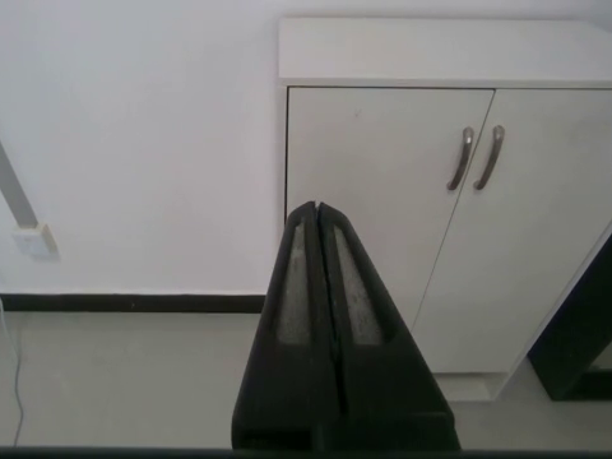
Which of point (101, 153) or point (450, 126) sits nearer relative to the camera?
point (450, 126)

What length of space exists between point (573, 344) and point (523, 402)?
0.194 m

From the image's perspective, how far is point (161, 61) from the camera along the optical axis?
0.696 metres

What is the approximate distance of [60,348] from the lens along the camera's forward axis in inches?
40.35

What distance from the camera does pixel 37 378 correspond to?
3.165ft

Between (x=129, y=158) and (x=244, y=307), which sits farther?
(x=244, y=307)

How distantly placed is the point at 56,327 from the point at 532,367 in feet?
4.016

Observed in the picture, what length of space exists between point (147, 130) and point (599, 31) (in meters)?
0.763

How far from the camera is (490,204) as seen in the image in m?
0.594

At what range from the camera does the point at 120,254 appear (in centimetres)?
98.3

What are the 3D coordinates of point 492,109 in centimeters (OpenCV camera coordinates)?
(21.7, -14.1, 49.8)

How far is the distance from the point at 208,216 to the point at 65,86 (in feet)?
1.209

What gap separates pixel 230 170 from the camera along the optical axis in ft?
2.773

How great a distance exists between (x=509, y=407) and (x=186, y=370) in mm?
770

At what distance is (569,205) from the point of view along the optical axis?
0.606m

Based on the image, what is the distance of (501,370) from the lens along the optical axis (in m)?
0.897

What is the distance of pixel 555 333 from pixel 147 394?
0.948m

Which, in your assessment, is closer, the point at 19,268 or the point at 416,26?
the point at 416,26

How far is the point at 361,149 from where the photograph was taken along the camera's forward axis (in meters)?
0.511

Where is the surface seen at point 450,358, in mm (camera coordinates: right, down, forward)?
(296, 266, 868)

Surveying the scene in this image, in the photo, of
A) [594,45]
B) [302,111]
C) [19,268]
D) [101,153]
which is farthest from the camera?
[19,268]

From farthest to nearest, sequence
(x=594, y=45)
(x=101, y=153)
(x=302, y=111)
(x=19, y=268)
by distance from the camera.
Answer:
(x=19, y=268) > (x=101, y=153) > (x=594, y=45) > (x=302, y=111)

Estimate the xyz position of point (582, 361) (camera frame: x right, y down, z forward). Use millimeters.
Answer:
(570, 273, 885)
